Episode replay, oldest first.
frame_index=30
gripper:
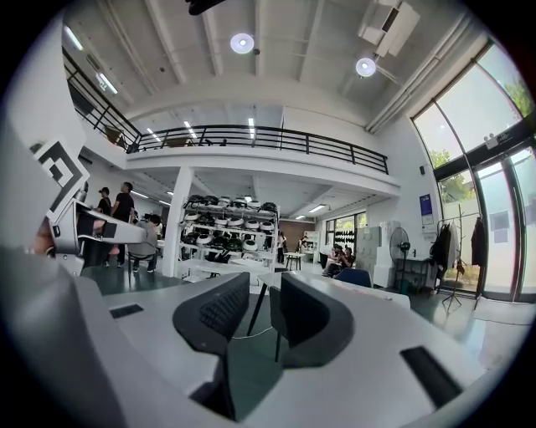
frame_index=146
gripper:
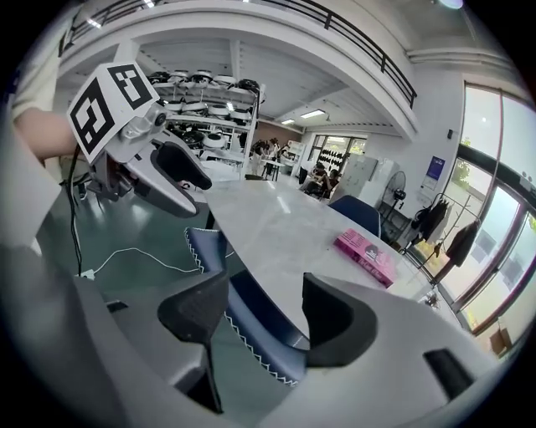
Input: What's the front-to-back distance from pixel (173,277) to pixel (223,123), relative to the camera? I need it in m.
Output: 0.53 meters
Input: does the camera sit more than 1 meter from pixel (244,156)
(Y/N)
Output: Y
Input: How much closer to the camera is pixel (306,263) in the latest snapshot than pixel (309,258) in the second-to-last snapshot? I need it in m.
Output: 6.08 meters
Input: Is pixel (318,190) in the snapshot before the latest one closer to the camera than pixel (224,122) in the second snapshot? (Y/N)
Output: N
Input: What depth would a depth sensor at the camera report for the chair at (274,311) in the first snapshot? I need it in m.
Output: 0.73 meters
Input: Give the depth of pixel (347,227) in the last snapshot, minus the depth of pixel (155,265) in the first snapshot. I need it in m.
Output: -1.34 meters
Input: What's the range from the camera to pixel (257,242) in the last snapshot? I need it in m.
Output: 0.35 meters
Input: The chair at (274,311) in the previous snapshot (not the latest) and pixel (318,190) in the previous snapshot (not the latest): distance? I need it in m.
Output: 3.69 meters
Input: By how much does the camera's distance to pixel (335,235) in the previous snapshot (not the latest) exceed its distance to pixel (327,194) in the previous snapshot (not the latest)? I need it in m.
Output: 1.90 meters
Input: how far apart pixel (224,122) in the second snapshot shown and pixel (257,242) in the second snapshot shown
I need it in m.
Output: 1.66 meters
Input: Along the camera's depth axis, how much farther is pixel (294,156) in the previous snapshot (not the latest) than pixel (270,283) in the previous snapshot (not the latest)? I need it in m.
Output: 1.52 meters
